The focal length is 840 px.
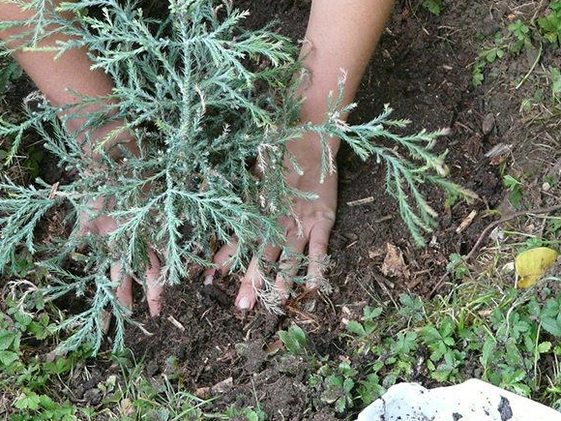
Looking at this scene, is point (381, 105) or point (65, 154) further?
point (381, 105)

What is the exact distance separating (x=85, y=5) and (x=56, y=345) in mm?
941

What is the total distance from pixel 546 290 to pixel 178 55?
1.12 meters

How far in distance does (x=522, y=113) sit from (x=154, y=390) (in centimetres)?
129

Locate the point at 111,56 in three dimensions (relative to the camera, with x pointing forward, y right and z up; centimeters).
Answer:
(217, -44, 40)

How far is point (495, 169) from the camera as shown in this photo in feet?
7.99

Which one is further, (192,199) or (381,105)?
(381,105)

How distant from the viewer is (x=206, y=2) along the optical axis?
84.9 inches

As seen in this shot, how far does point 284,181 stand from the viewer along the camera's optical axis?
207 cm

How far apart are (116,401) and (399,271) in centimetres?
85

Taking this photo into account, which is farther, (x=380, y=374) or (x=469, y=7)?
(x=469, y=7)

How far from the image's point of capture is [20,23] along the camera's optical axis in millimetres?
1907

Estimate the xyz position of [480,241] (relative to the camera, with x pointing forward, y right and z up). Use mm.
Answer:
(2344, 551, -85)

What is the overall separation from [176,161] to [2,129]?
19.3 inches

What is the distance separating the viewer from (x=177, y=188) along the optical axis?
2.09 metres

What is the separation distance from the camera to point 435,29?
102 inches

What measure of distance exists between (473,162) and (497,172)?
74mm

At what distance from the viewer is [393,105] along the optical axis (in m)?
2.51

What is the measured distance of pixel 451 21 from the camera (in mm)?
2584

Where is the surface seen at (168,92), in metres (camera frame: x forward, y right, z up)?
(2.15, -0.29, 0.31)

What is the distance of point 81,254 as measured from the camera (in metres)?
2.38
